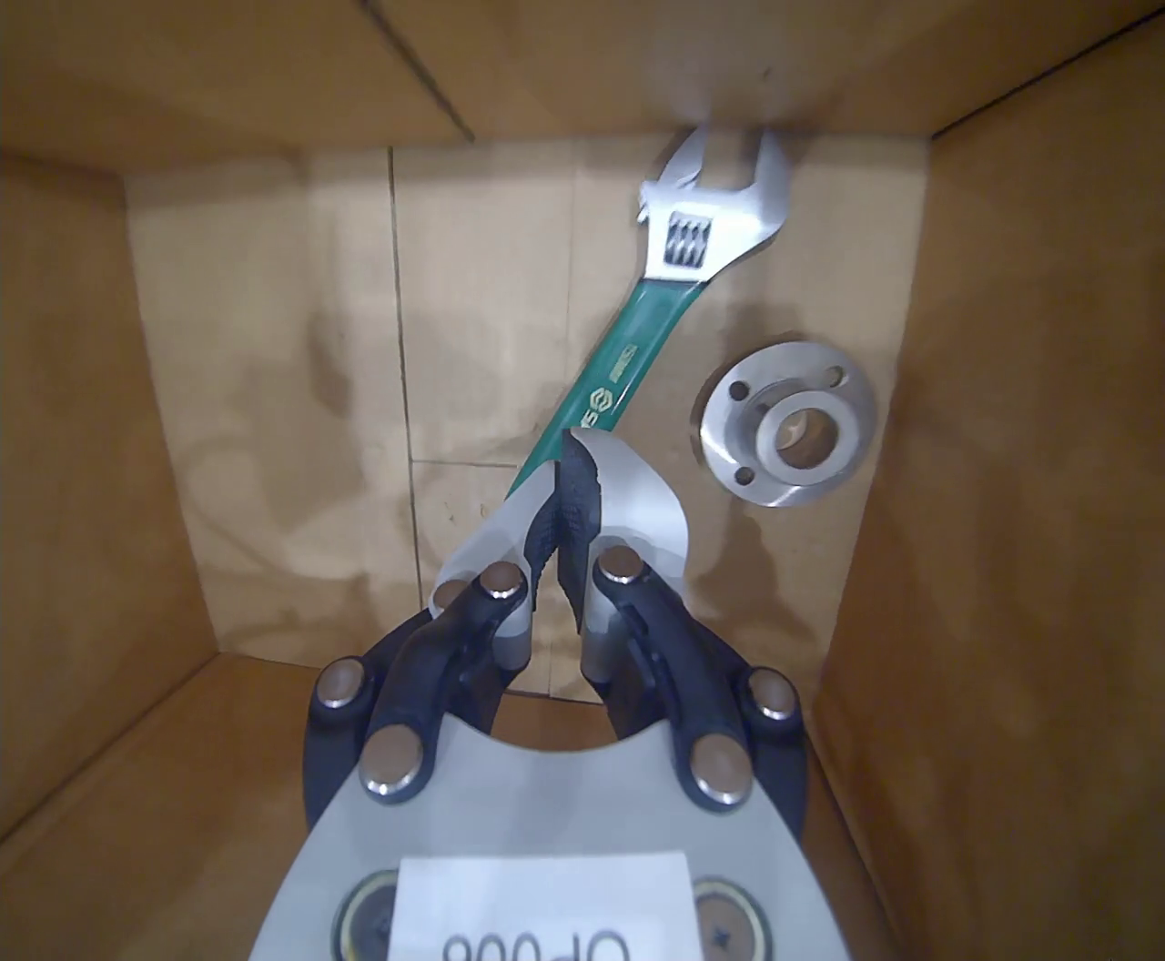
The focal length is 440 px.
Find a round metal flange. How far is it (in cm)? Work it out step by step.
Position in the image: (762, 409)
Edge pixels: (714, 473), (863, 373)
Size in pixels = √((863 − 714)² + (473 − 373)²) = 179 px
Physical size ≈ 5.8 cm
Depth = focal length × physical size ÷ size in pixels = 440 × 5.8 ÷ 179 = 14.3 cm
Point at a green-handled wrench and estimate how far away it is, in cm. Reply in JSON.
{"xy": [697, 228], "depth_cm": 12.7}
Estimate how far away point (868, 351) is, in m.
0.140
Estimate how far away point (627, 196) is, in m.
0.137
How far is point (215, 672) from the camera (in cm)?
21.0
